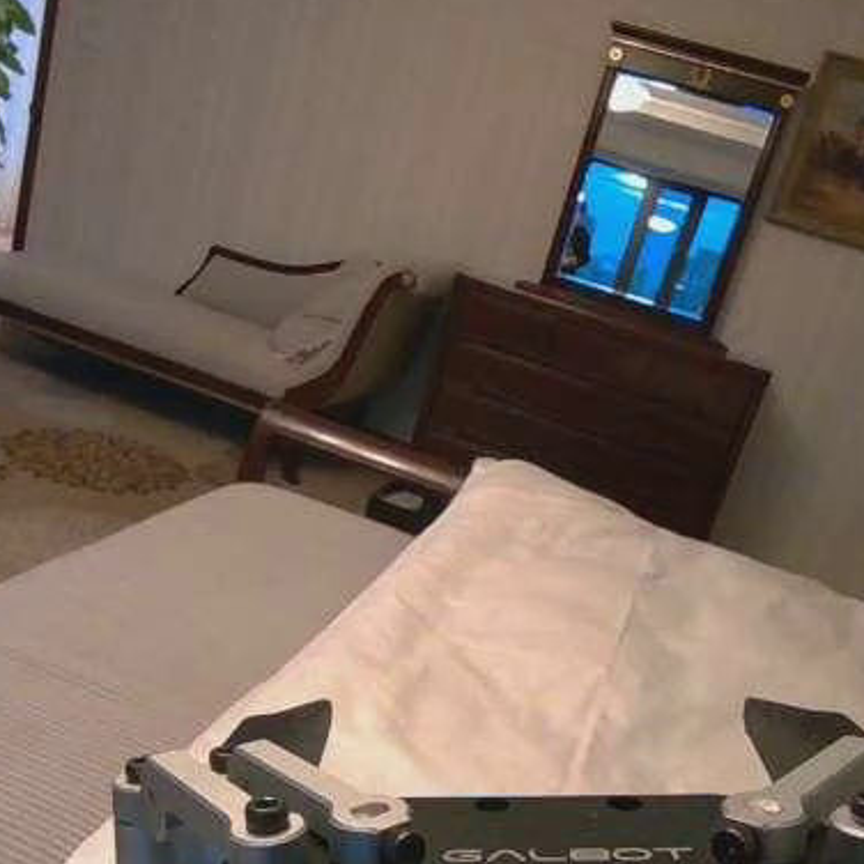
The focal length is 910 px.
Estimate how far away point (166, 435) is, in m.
3.292
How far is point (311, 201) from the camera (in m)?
3.754
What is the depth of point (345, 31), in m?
3.573
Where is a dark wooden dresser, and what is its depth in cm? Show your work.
Position in the image: (628, 407)
Opposite edges: (441, 354), (738, 451)
Apparent size = √((738 − 441)² + (451 − 354)²) = 312 px
Actual size ≈ 110.6 cm
Distance from the camera = focal length × actual size / apparent size = 910 × 110.6 / 312 = 322.6 cm
